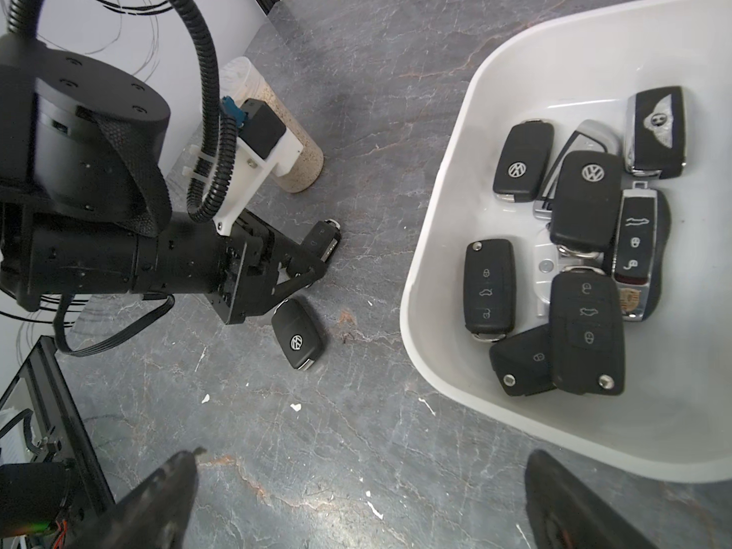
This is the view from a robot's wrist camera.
### what depth is point (63, 128) at
Reply in plain English.
Looks like 14.4 centimetres.

### How far off is point (339, 101) from point (277, 214)? Reply in plain English.
My estimate is 15.8 centimetres.

### At what distance from the camera does point (339, 101) appear? Reply in plain English.
Looks like 42.3 centimetres.

### How far does the camera sit from point (277, 214)? Reply in plain English.
About 39.9 centimetres from the camera.

### Estimate, in the real 3D scene, the distance from point (19, 173) to point (63, 128). Reply in plain English.
roughly 3.2 centimetres

### Give me the depth of point (19, 173). Reply in plain English.
I'd estimate 15.2 centimetres.

